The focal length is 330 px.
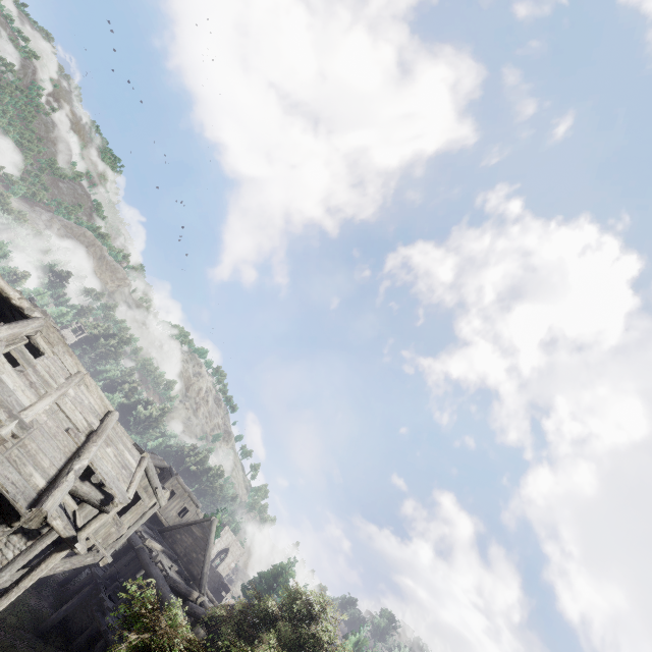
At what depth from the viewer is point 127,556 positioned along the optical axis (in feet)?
63.6

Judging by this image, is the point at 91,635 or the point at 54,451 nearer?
the point at 54,451

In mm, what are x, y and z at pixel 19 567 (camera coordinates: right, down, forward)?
(-11056, 8738, 11773)

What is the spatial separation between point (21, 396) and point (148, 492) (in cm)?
730

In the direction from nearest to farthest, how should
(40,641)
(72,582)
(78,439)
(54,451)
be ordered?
(54,451), (78,439), (40,641), (72,582)

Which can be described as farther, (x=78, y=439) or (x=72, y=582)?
(x=72, y=582)

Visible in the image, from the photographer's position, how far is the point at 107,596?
17406 millimetres

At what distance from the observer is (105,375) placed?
7881cm

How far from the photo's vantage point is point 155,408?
6988cm

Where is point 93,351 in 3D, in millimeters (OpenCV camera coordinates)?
(-54403, 6071, 76188)

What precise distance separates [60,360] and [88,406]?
2.07 meters

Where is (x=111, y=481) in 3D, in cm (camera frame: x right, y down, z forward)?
(-772, 559, 1173)

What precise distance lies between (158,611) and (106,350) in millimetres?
85886

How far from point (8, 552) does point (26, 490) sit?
19.8 ft

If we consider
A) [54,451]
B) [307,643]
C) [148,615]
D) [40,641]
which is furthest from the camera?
[40,641]

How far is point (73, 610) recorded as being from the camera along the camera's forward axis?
1989cm

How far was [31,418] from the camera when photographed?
31.8ft

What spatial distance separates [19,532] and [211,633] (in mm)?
10306

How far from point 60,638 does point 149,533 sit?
582 cm

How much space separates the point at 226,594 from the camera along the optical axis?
144 feet

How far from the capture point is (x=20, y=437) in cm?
910

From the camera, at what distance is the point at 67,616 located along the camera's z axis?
19609 millimetres
